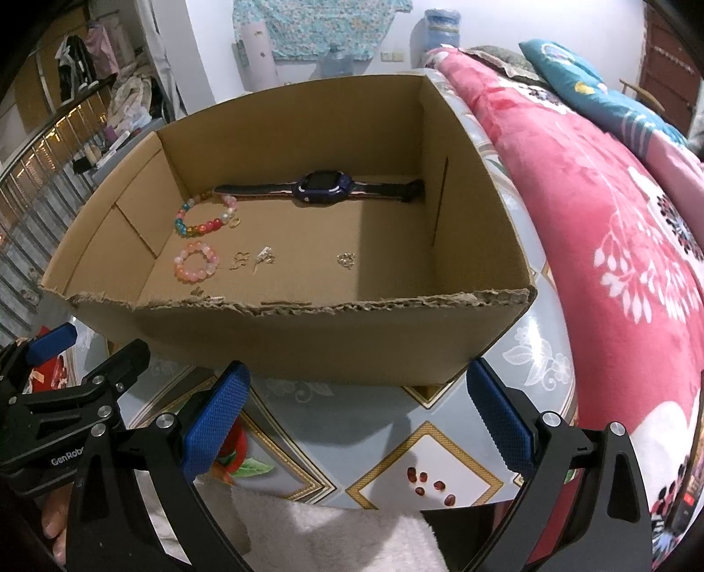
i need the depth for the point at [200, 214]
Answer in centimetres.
About 27.0 cm.
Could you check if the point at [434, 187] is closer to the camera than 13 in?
Yes.
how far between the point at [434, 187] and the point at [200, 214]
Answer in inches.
Somewhere around 10.1 in.
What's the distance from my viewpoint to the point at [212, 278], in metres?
Around 0.217 m.
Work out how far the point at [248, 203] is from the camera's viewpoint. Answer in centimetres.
The camera is 26.5 cm from the point at [248, 203].
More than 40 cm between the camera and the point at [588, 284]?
No.
